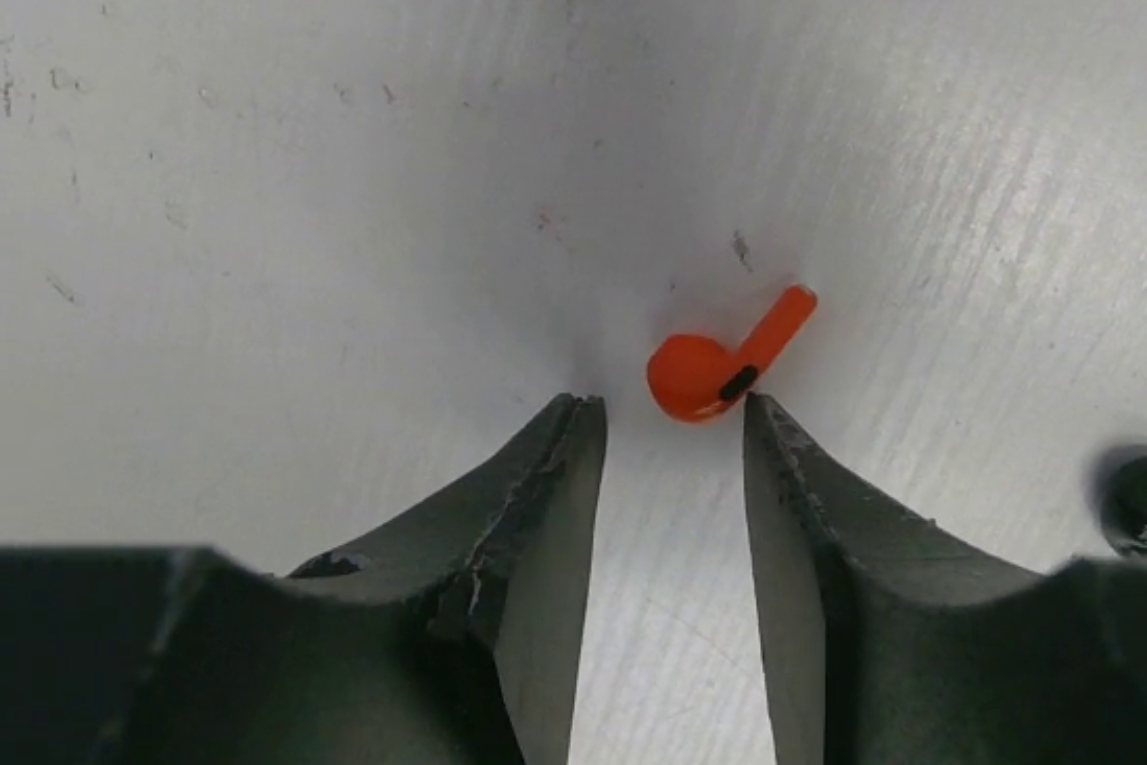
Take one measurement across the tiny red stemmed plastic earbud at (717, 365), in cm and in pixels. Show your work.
True span ~ 2.8 cm
Edge pixels: (652, 393), (793, 335)
Span in pixels = sqrt((793 - 652)**2 + (393 - 335)**2) = 152 px
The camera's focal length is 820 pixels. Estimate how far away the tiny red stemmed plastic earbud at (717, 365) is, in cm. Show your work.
Distance from the camera = focal length * true span / span in pixels = 820 * 2.8 / 152 = 15.1 cm
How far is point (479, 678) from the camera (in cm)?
6.1
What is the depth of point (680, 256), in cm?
14.4
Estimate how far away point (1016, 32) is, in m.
0.128
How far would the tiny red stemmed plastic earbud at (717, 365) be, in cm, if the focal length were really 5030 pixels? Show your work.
Distance from the camera = focal length * true span / span in pixels = 5030 * 2.8 / 152 = 92.7 cm
